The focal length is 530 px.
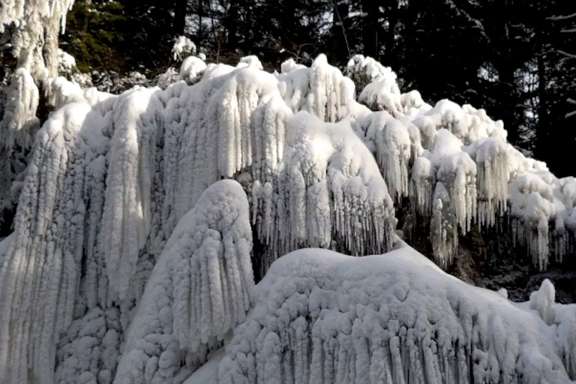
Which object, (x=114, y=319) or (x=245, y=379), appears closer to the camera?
(x=245, y=379)

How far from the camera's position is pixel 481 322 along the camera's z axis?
2.82 metres

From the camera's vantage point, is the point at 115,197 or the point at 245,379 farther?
the point at 115,197

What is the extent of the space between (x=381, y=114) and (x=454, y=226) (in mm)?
1222

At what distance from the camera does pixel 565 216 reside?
16.6 feet

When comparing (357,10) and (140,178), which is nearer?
(140,178)

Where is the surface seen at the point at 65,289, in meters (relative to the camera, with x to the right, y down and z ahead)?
(-1.82, 0.80, 4.30)

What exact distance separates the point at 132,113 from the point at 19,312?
1876 mm

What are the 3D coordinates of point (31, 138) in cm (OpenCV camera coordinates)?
(-266, -56, 547)

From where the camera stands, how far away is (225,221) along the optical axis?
372 centimetres

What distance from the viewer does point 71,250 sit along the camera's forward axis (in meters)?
4.39

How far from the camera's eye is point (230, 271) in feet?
11.5

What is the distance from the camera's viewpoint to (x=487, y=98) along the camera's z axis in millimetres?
12094

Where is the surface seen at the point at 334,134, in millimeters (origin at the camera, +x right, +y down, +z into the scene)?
(410, -510, 4688)

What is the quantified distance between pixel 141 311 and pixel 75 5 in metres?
7.04

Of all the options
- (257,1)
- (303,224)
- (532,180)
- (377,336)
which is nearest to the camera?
(377,336)

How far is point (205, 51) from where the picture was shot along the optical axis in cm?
1190

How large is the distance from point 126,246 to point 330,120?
2163 mm

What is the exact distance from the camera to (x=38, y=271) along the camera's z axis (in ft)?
13.9

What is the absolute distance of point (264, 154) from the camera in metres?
4.48

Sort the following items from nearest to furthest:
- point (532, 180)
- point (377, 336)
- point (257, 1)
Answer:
point (377, 336), point (532, 180), point (257, 1)

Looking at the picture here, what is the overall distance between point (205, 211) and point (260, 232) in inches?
28.0

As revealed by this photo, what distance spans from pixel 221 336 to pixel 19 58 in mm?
4210
